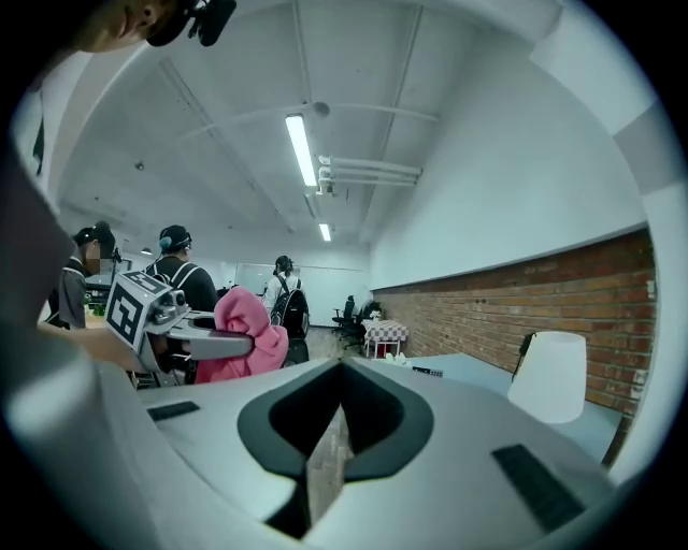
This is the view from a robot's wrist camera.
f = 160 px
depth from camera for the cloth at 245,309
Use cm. 17
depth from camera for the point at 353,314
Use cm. 510
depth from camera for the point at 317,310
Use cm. 530
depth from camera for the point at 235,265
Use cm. 518
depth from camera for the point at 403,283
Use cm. 235
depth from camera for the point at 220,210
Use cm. 385
